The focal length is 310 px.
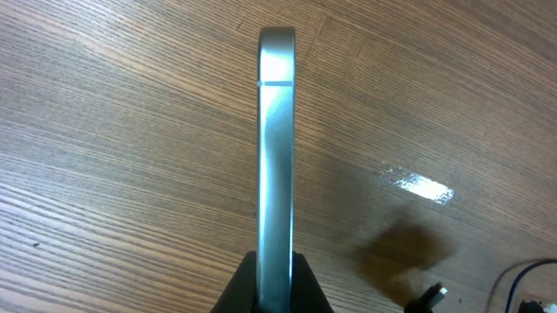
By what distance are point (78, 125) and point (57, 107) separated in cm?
1.9

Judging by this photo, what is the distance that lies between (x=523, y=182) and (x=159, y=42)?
0.369m

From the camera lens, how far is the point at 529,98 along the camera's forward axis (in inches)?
11.33

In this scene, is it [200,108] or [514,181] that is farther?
[514,181]

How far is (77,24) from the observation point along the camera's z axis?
0.221 metres

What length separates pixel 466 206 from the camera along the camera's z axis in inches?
12.22

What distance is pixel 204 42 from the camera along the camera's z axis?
237 millimetres

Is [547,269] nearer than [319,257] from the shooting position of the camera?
No

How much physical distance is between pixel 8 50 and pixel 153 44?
10.2cm

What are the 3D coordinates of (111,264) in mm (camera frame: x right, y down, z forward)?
(-152, 98, 274)

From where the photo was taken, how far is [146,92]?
240 mm

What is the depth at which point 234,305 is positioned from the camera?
0.202 feet

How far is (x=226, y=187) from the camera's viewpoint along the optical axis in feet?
0.885

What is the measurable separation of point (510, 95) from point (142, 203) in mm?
348

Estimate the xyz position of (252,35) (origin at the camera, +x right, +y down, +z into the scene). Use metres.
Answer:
(-0.020, -0.094, 0.240)

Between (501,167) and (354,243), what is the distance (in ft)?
0.544

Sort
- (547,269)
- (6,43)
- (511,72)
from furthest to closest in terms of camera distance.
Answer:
(547,269)
(511,72)
(6,43)

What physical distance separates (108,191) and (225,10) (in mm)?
175

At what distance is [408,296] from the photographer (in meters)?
0.331

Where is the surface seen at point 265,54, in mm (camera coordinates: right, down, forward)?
(-3, -22, 66)

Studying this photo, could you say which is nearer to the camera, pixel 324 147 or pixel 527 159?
pixel 324 147

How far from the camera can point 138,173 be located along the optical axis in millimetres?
256

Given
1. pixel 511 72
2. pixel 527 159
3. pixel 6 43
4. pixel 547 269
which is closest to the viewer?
pixel 6 43
